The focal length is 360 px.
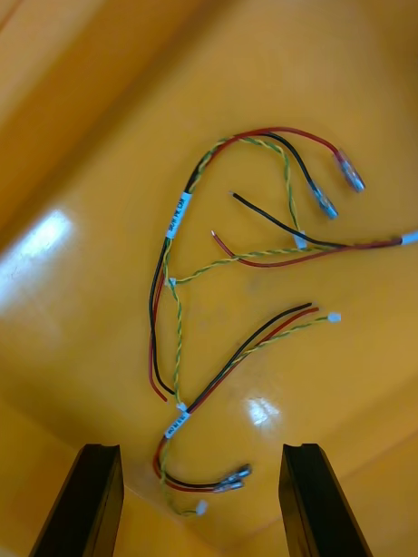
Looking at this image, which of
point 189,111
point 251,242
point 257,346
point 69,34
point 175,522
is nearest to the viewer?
point 69,34

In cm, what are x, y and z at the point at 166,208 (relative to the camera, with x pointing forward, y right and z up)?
(17.6, -2.1, 3.5)

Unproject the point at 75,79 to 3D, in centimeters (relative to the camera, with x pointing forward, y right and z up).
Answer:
(11.5, -4.3, 6.5)

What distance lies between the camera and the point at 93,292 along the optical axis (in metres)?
0.191

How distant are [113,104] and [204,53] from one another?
4.5cm

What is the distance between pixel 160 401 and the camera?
0.715ft

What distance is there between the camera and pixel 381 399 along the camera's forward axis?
0.223 m

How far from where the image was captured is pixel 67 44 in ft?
0.320

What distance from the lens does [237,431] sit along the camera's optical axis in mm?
228

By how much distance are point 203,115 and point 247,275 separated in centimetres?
8.0

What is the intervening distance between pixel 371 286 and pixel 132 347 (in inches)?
5.37

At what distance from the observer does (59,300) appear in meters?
0.192

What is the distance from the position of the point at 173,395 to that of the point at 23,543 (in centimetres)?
10.3

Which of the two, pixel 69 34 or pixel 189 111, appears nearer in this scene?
pixel 69 34

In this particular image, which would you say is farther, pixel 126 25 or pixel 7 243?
pixel 7 243

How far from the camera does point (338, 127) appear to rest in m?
0.166

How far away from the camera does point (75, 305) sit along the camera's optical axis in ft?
0.634

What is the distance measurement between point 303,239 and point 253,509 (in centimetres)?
20.1

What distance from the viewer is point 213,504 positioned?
252mm

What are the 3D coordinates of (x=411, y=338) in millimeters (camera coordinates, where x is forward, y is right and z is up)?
(207, 117, -35)

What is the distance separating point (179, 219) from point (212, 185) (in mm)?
23

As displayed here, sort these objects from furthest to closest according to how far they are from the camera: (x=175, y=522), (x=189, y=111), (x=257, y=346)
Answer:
(x=175, y=522), (x=257, y=346), (x=189, y=111)

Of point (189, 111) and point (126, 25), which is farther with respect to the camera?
point (189, 111)
